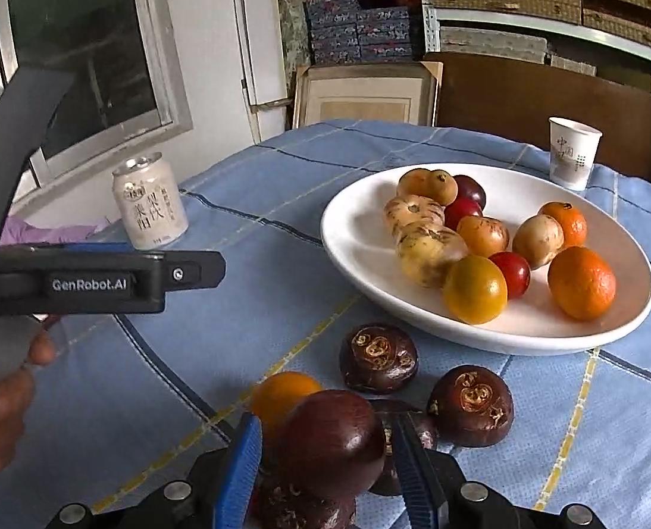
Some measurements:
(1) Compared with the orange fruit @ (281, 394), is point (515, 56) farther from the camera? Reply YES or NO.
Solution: YES
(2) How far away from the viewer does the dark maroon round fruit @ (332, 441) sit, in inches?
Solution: about 4.2 inches
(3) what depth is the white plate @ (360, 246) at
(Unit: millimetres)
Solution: about 276 millimetres
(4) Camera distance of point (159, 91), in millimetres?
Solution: about 1225 millimetres
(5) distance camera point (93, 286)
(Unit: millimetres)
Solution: about 109 millimetres
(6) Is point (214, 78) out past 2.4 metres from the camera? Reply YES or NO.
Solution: NO
